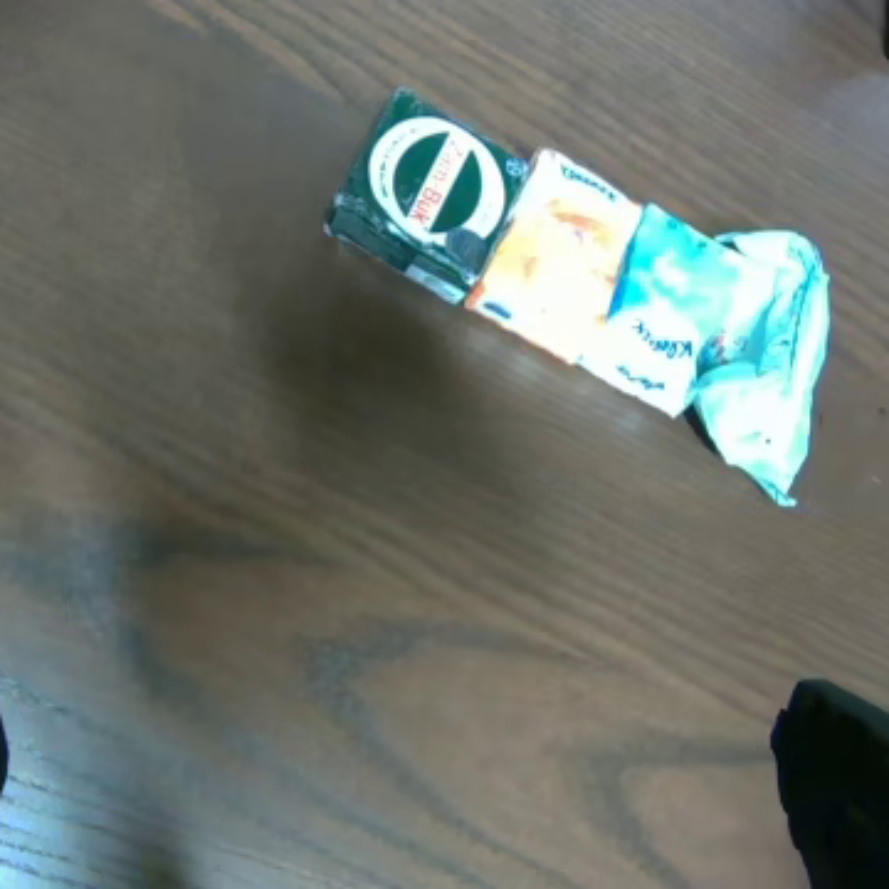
- Sideways distance, fingertips to the teal tissue packet @ 709,342? (Unit: cm)
- right: 13.1 centimetres
- How far from the camera would you say the green pack @ 418,211 is? (Unit: cm)
- 30.4 centimetres
- What's the lateral misalignment of the green pack @ 418,211 relative to the jaws? (Unit: cm)
- right: 1.3 centimetres
- Teleop check — nudging the hand 13 centimetres forward, would it still be short of the teal tissue packet @ 709,342? True or false?
- true
